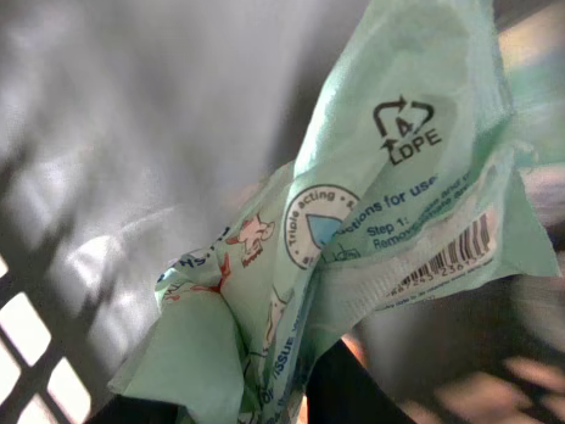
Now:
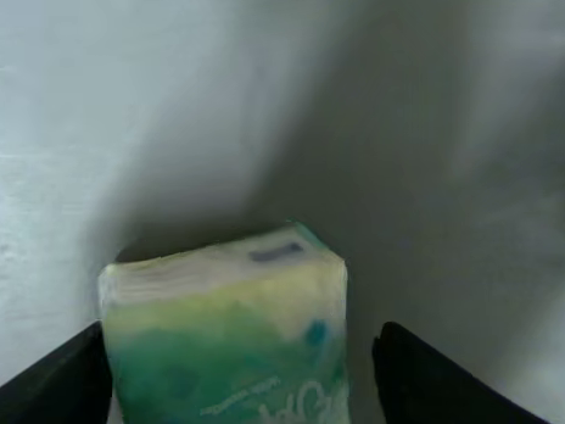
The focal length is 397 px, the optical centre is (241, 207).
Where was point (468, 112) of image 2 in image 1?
out of view
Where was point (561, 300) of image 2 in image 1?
out of view
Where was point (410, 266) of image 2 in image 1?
out of view
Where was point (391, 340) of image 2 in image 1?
on the gripper
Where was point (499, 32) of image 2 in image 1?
out of view
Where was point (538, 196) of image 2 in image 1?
out of view
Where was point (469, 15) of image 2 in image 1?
out of view
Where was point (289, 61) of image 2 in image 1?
out of view
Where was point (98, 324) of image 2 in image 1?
on the gripper
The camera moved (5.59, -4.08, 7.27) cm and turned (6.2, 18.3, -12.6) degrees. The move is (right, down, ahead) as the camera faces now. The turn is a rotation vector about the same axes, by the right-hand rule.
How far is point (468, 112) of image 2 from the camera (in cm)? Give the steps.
In image 1: out of view, so can't triangulate
Estimated depth: about 11.4 cm
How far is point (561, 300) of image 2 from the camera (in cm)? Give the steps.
In image 1: out of view, so can't triangulate
Estimated depth: about 13.9 cm
